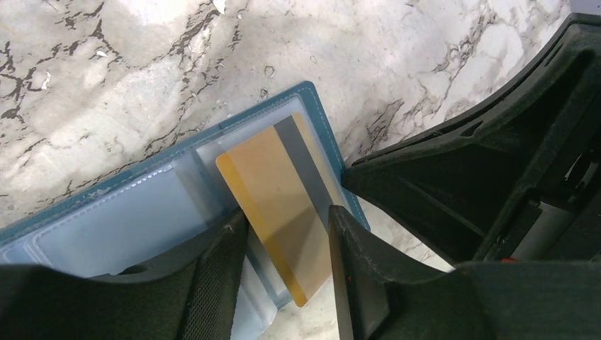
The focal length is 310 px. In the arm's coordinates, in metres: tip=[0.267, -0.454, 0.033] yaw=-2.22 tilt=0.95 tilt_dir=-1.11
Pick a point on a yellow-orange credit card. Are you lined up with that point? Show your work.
Yellow-orange credit card: at (274, 169)
Spot straight below the gripper: (283, 210)
Gap right in the picture: about -0.006 m
Gap up in the picture: about 0.021 m
Picture right, in the arm's axes = (cos(yaw), sin(yaw)) = (cos(-2.22), sin(-2.22)) = (-0.605, -0.797)
Picture up, in the arm's axes = (-sin(yaw), cos(yaw)) = (0.797, -0.605)
Move = gap right * picture right + gap up * picture up = -0.006 * (-0.605, -0.797) + 0.021 * (0.797, -0.605) = (0.020, -0.008) m
New position = tip + move = (0.267, -0.454) + (0.020, -0.008) = (0.287, -0.462) m
Distance to move = sqrt(0.020^2 + (-0.008)^2) = 0.022 m
Lined up (within 0.02 m)? 0.022 >= 0.02, so no
